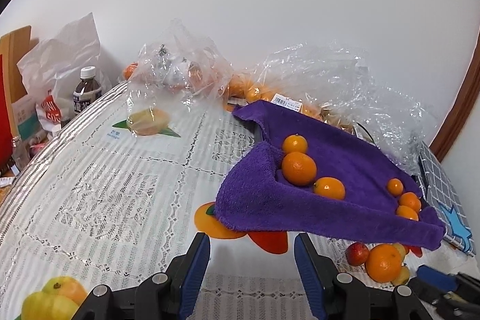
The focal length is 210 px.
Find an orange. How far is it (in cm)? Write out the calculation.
Location: (299, 168)
Opposite edges: (282, 162), (315, 176)
Size in the image = sqrt((315 - 282)^2 + (176 - 162)^2) = 36 px
Physical size ≈ 4.0 cm
Distance from the camera = focal length * physical size / size in the image = 210 * 4.0 / 36 = 23.3 cm
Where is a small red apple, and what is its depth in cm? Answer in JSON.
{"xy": [357, 251], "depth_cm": 17.6}
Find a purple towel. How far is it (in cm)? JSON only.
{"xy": [255, 199], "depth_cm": 17.1}
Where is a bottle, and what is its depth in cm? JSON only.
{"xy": [87, 92], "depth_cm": 25.7}
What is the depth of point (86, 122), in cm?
19.9
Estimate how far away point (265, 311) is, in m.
0.126
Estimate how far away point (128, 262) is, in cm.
11.7
